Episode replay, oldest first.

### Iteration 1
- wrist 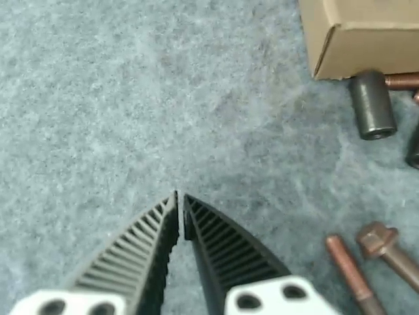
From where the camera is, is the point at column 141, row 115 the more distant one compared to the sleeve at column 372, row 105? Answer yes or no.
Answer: Yes.
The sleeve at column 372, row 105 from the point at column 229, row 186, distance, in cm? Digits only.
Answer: 8.3

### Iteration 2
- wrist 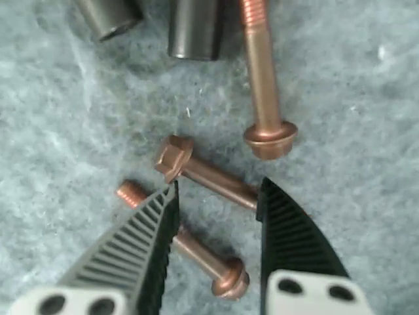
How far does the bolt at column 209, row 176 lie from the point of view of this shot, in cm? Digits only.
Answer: 12.4

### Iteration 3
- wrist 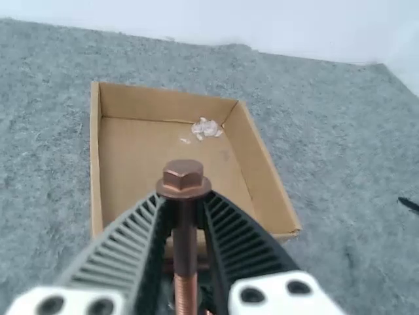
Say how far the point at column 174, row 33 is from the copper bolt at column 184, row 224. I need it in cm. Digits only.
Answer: 46.5
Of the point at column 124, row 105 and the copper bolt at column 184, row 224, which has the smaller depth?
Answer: copper bolt at column 184, row 224
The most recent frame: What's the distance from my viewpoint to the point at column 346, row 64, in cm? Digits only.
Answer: 67.8
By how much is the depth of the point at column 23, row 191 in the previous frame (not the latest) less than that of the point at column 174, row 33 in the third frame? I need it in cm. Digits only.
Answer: 38.2
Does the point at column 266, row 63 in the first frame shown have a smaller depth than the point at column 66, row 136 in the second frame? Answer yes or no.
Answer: No.
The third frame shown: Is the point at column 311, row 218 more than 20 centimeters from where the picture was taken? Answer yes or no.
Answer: Yes.
